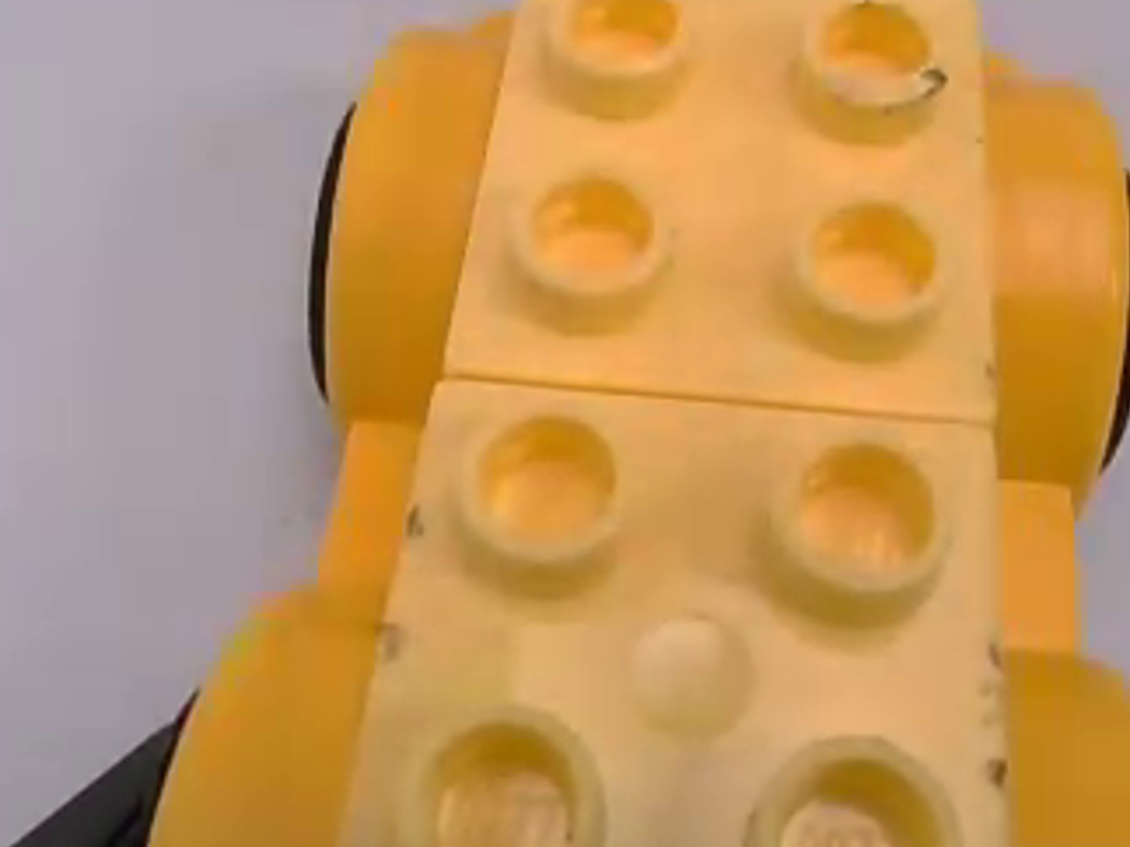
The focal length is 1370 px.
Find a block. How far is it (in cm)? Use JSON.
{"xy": [732, 187], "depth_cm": 8.3}
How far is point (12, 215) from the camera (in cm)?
12.9
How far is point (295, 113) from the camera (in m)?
0.14
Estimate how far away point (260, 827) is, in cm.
6.8
